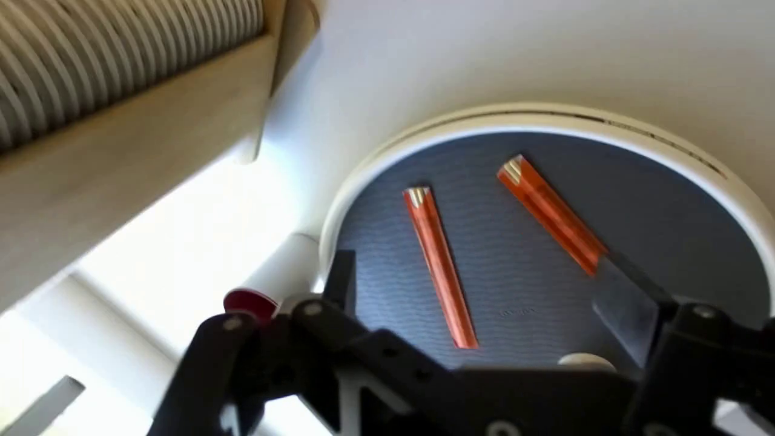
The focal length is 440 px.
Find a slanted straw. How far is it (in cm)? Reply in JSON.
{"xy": [548, 208], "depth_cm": 38.0}
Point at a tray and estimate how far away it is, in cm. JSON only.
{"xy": [672, 205], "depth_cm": 34.7}
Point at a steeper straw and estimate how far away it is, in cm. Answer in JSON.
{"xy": [440, 267], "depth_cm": 47.0}
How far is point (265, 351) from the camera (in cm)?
11.0
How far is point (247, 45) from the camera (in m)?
0.33
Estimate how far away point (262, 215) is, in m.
0.54
